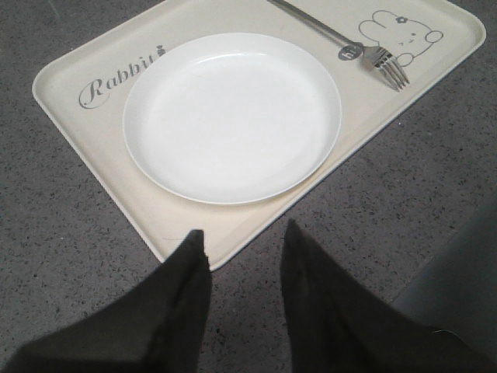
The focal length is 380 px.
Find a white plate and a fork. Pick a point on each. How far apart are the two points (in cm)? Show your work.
White plate: at (231, 120), depth ≈ 33.9 cm
Fork: at (377, 57), depth ≈ 34.9 cm
Difference in the image plane ≈ 14.4 cm
Depth difference = 34.9 − 33.9 = 1.0 cm
Distance = √(difference in the image plane² + depth difference²) = √(14.4² + 1.0²) = 14.4 cm
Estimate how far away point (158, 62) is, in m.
0.355
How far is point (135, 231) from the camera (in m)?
0.292
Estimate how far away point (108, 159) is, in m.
0.326
